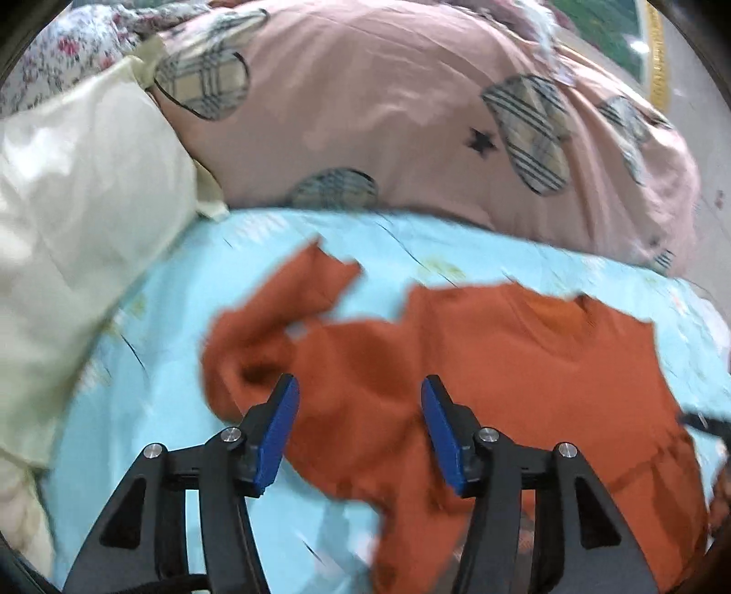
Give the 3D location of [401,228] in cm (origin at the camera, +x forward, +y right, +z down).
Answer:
(38.9, 5.9, -11.3)

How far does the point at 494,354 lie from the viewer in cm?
25.9

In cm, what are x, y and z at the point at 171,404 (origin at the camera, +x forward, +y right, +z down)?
(19.7, -16.5, 8.4)

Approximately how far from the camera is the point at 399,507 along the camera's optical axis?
5.72 inches

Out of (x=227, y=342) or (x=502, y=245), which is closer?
(x=227, y=342)

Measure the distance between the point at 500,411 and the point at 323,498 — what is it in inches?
5.85

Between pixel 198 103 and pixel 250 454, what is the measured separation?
1.554ft

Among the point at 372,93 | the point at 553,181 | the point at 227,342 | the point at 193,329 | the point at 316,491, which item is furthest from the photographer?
the point at 553,181

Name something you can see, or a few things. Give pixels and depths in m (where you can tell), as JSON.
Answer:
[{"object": "pink duvet", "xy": [389, 100], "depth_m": 0.294}, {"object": "rumpled sleeve", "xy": [274, 315], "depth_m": 0.247}, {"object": "cream pillow", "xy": [82, 192]}]

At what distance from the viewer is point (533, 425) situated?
0.597ft

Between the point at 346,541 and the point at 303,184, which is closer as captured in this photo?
the point at 346,541

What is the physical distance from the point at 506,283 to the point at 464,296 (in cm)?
7.0

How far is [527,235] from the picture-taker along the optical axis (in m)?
0.41

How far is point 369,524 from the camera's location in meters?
0.15

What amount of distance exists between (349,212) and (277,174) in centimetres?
12.4

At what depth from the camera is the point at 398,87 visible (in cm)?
28.1

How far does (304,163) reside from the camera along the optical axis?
14.28 inches

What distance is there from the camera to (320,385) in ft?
0.67
